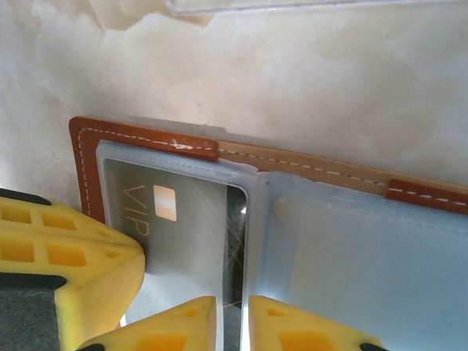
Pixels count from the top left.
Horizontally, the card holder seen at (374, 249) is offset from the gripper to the right.
